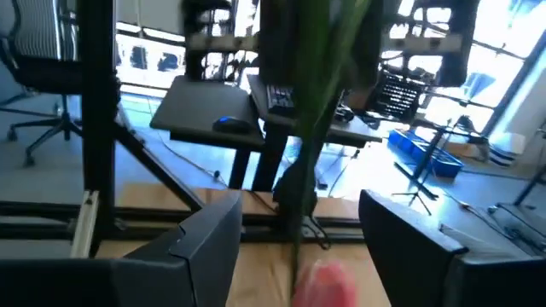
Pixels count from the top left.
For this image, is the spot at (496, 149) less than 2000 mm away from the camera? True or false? False
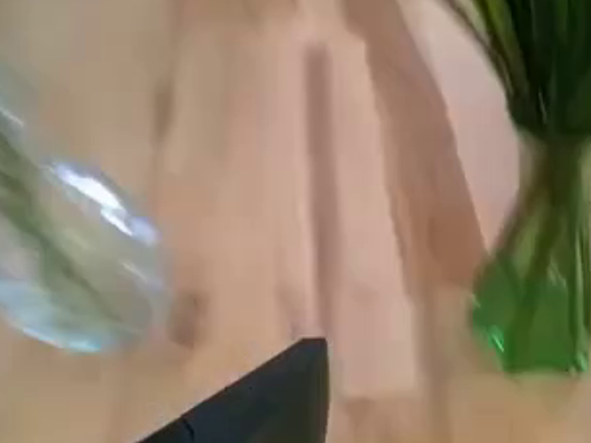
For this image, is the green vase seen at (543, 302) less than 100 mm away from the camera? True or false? False
